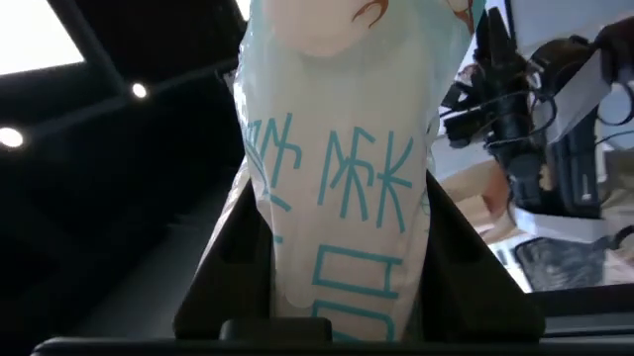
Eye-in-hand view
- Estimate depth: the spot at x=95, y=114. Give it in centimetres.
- The distance between the lens and the spot at x=95, y=114 is 263.1 cm.
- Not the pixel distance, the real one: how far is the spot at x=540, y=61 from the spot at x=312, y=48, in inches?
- The direct distance between the spot at x=540, y=61 and the spot at x=312, y=48 works out to 20.2 in.
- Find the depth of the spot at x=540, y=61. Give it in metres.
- From the lens, the spot at x=540, y=61 is about 0.457 m away.
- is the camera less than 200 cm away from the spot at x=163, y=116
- Nope.
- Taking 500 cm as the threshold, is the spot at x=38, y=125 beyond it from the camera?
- Nope.
